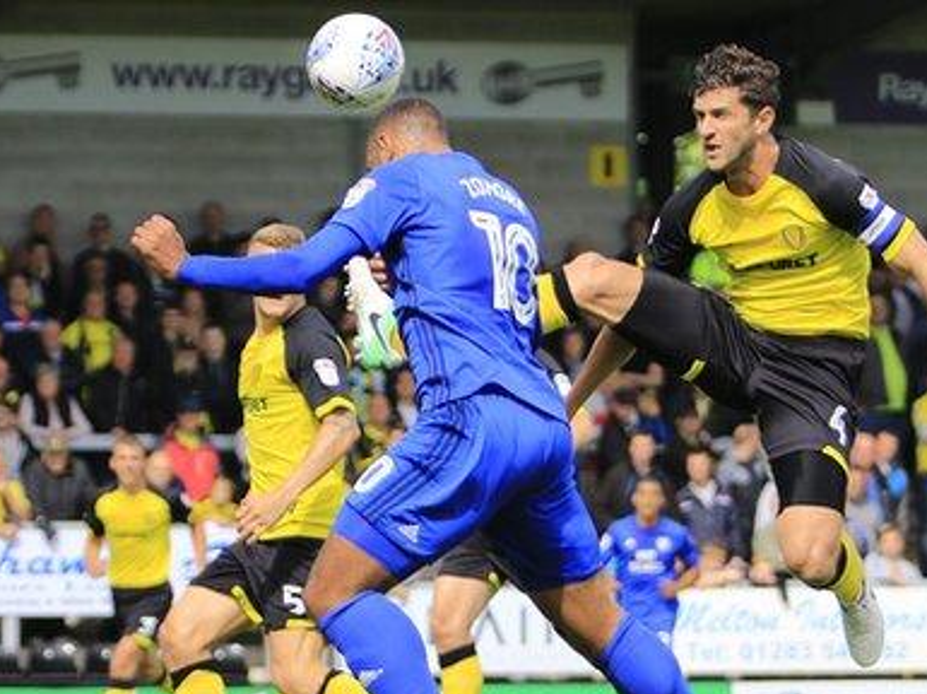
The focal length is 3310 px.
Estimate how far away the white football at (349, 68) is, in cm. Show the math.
Endpoints: (305, 62), (405, 62)
True size ~ 31.0 cm
Size in pixels = 405 - 305 = 100 px
Depth = focal length * true size / size in pixels = 3310 * 31.0 / 100 = 1026.1 cm
